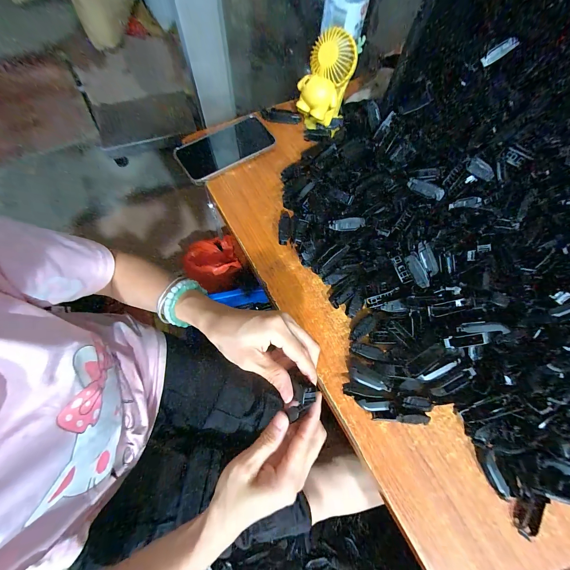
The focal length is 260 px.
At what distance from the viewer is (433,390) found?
12.08 inches

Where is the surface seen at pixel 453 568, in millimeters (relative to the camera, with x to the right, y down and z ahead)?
(183, 308, 279)

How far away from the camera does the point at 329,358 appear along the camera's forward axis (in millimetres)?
347

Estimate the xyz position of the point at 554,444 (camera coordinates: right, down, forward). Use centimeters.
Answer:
(29.4, 17.4, 28.0)

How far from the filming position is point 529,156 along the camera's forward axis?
386 mm

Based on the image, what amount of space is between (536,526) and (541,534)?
0.053 feet

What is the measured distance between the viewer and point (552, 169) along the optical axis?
37.7cm

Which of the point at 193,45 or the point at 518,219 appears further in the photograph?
the point at 193,45

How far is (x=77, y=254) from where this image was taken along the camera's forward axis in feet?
0.916

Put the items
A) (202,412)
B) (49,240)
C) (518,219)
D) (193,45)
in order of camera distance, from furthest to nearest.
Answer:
(193,45) > (202,412) > (518,219) > (49,240)

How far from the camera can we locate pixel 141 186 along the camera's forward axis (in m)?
1.192

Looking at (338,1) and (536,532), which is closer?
(536,532)

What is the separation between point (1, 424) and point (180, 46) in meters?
1.818

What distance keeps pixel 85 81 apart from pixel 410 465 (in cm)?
200.4

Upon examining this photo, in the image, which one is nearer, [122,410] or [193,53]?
[122,410]

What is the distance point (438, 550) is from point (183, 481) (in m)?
0.333

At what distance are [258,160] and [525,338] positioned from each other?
17.97 inches

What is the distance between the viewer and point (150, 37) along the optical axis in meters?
1.359

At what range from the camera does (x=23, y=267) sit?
0.222 m

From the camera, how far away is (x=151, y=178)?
3.814 feet

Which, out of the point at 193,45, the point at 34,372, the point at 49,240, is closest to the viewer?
the point at 34,372

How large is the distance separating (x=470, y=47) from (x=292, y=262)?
0.419 meters

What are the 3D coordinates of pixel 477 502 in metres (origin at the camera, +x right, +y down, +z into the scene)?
(0.225, 0.254, 0.299)
